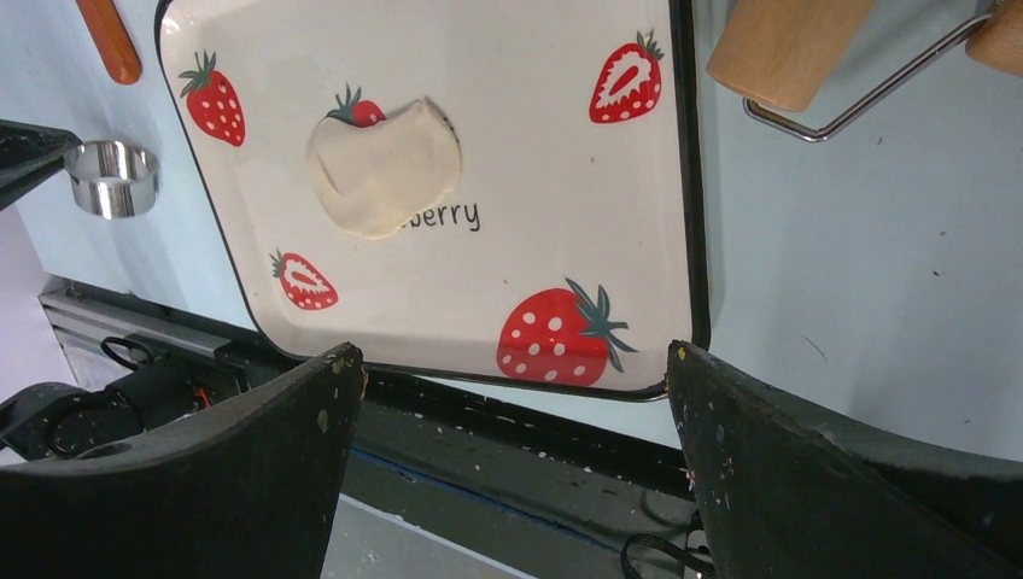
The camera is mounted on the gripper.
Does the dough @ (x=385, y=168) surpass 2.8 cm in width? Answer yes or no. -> yes
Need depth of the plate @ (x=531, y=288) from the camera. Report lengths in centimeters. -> approx. 29.6 cm
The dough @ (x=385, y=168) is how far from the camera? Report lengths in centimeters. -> approx. 30.8 cm
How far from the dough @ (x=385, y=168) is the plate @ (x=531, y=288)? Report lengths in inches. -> approx. 4.4 in
